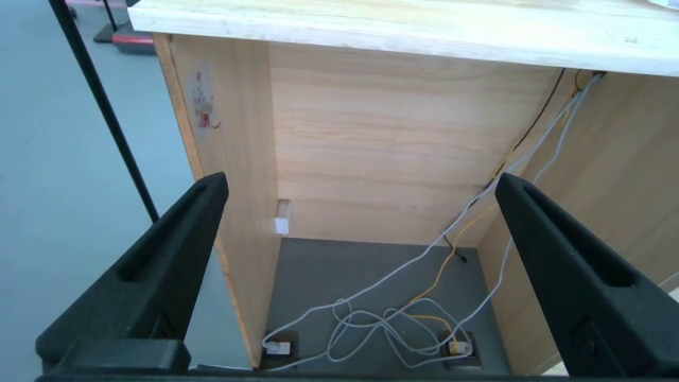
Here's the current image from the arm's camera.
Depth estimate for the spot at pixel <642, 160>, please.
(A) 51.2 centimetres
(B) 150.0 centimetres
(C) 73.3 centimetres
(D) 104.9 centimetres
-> C
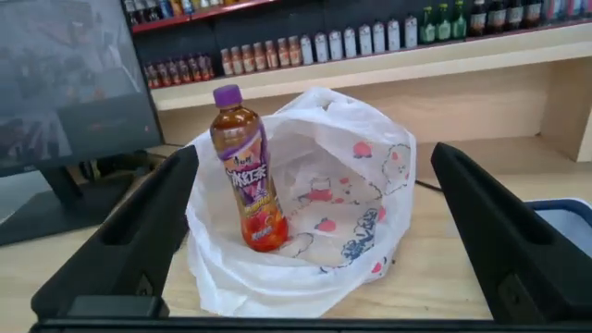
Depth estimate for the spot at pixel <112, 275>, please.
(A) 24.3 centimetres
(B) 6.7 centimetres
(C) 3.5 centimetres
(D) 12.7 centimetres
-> B
